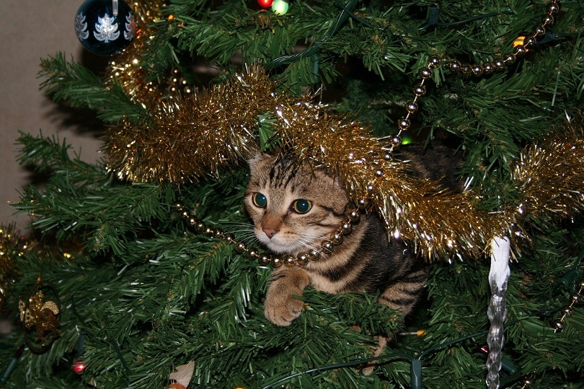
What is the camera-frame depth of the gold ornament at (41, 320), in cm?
88.6
